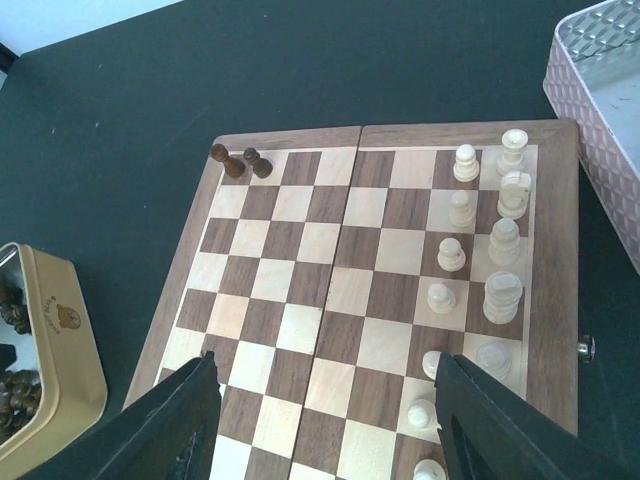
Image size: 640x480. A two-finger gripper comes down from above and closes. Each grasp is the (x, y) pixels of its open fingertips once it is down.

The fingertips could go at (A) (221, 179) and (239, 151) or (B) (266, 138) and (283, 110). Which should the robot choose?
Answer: A

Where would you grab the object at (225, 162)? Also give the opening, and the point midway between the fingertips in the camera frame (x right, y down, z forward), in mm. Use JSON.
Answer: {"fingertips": [[221, 191], [241, 140]], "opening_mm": 50, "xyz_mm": [-71, -64, 330]}

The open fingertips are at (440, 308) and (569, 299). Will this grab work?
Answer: Yes

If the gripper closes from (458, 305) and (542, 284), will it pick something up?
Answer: Yes

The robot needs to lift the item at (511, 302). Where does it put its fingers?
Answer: [[462, 291], [542, 309]]

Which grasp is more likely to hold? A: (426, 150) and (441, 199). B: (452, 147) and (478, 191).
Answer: B

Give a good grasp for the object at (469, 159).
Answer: [[456, 143], [476, 193]]

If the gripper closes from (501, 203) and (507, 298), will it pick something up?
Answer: No

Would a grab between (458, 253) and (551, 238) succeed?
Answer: Yes

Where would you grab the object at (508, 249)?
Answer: [[470, 245], [539, 254]]

